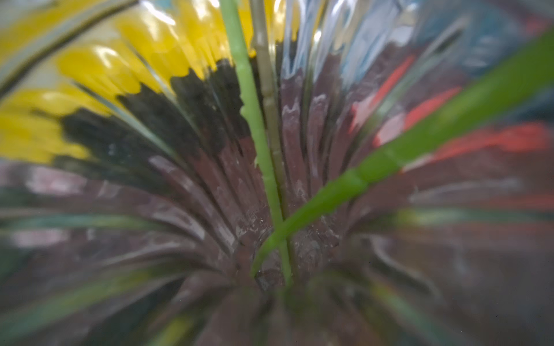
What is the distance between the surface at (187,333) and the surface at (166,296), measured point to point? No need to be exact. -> ~4 cm
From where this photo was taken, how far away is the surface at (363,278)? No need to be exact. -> ~13 cm
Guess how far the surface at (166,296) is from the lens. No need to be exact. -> ~13 cm
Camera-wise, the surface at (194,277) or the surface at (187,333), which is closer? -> the surface at (187,333)
